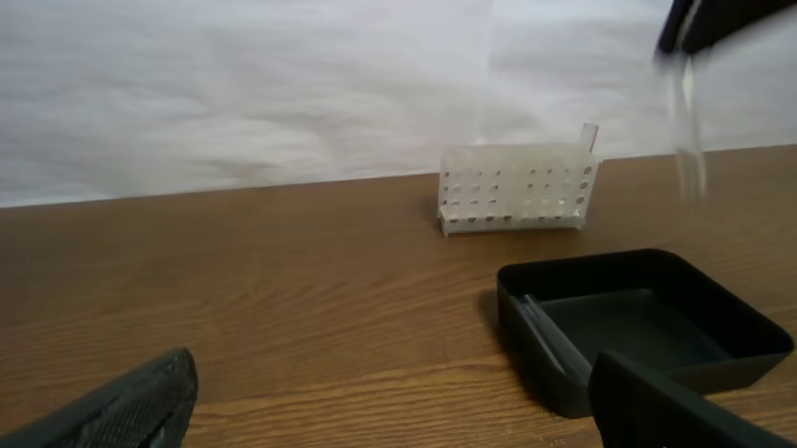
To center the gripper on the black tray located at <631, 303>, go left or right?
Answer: Pretty sure it's right.
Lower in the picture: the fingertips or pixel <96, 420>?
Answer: In the picture, pixel <96, 420> appears lower than the fingertips.
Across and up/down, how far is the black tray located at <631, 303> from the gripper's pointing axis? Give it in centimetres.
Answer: Shift 22.2 centimetres to the right and 16.0 centimetres down.
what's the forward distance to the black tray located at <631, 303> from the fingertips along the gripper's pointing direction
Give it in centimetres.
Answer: Roughly 24.3 centimetres.
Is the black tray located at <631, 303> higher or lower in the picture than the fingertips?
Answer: In the picture, the black tray located at <631, 303> appears higher than the fingertips.
